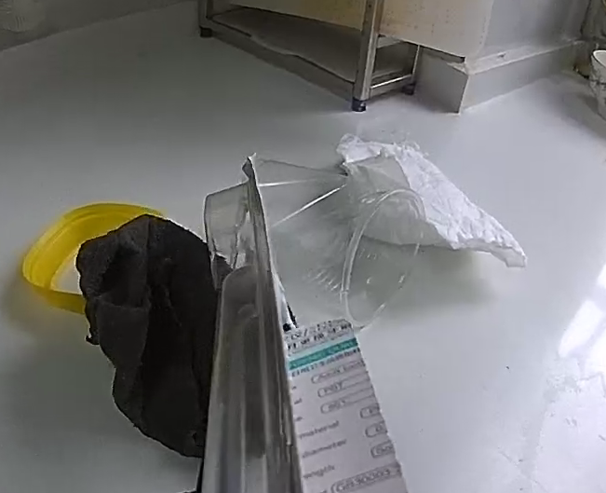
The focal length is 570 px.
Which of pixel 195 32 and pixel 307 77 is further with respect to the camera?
pixel 195 32

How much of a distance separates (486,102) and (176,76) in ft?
0.955

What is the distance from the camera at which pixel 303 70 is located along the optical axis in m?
0.502

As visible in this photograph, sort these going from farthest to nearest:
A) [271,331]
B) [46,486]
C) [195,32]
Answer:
[195,32]
[46,486]
[271,331]

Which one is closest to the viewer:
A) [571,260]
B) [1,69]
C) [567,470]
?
[567,470]

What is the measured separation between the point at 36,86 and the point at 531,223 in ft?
1.398

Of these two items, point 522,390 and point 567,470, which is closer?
point 567,470

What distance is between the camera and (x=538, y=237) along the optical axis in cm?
36.8

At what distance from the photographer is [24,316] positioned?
10.41 inches

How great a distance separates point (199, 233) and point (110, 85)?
22.5 centimetres

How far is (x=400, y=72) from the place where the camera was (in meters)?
0.493

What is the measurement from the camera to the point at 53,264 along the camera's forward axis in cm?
28.4

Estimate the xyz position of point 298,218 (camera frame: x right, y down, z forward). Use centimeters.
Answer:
(-0.3, -1.7, 34.2)

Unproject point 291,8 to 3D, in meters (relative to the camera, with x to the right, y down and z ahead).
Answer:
(-0.007, -0.213, 0.482)

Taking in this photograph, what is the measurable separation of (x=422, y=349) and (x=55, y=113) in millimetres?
337

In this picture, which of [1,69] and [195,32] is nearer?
[1,69]

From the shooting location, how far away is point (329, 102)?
1.562 ft

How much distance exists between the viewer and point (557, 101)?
566mm

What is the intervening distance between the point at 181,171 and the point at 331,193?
10.0cm

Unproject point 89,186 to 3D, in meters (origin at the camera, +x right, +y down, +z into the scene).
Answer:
(-0.137, -0.041, 0.352)

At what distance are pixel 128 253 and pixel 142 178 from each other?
0.561 feet

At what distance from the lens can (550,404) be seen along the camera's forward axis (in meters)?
0.262

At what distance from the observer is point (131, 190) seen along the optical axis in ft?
1.160
